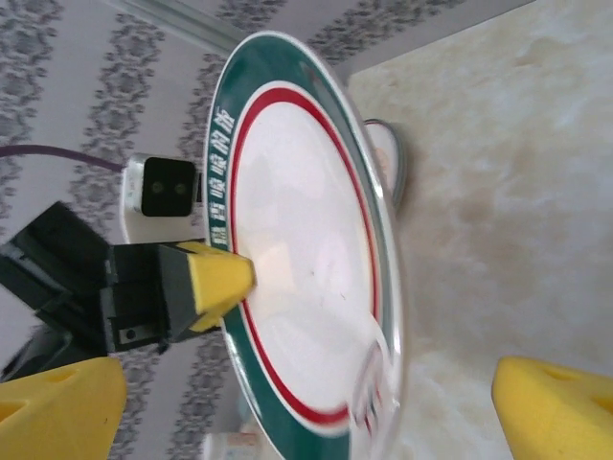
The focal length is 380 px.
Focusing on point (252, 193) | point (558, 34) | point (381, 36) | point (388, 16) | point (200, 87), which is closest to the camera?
point (252, 193)

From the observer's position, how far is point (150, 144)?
61.2cm

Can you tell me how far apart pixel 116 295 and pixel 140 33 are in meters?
0.510

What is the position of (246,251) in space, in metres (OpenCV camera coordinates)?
(-0.034, 0.010, 0.217)

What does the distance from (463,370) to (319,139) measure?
0.890ft

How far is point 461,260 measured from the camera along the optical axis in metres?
0.349

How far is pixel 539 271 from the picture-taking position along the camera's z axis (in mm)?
281

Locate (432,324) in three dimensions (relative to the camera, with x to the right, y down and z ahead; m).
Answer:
(0.120, 0.086, 0.360)

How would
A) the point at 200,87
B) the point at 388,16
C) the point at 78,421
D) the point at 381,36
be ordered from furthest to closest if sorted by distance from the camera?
the point at 200,87 > the point at 381,36 > the point at 388,16 > the point at 78,421

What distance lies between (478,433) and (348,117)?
0.300 metres

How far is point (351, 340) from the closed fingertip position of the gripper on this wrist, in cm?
4.2

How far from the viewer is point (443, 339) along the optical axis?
34.4cm

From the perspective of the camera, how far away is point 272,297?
7.67 inches

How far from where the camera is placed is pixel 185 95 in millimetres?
618

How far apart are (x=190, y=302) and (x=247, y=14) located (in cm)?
49.2

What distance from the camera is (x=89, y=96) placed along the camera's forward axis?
0.566m

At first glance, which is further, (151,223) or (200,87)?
(200,87)

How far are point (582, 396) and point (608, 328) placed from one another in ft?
0.711

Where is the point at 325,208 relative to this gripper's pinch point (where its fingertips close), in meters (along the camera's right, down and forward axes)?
(0.006, -0.045, 0.046)

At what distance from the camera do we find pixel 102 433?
8.5cm

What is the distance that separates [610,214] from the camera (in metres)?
0.249

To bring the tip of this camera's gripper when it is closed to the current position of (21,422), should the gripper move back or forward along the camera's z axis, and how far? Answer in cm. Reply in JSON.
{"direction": "back", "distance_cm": 3.1}

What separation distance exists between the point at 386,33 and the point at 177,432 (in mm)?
766

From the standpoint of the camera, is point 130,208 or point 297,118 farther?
point 130,208

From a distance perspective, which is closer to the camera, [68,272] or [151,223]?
[151,223]

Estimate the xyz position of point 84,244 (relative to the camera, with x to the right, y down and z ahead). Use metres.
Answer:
(-0.175, 0.008, 0.294)

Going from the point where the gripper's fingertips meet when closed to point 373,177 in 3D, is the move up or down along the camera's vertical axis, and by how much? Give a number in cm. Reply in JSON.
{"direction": "up", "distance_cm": 4.8}
